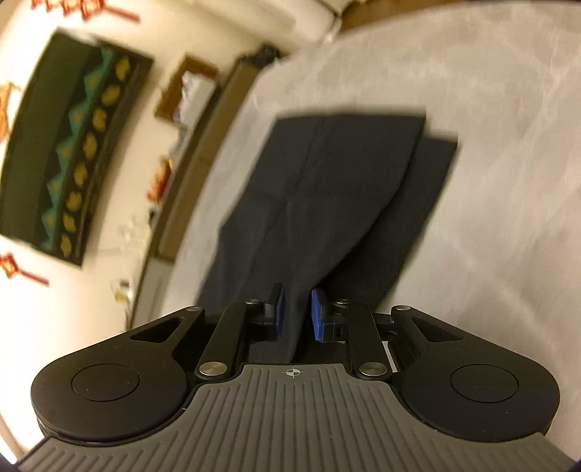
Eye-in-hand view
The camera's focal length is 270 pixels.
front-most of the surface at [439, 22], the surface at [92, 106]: The surface at [439, 22]
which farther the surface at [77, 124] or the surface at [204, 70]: The surface at [204, 70]
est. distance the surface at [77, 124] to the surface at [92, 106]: 0.14 m
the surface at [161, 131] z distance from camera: 1.48 m
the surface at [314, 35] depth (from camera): 1.31 m
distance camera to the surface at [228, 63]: 1.50 m
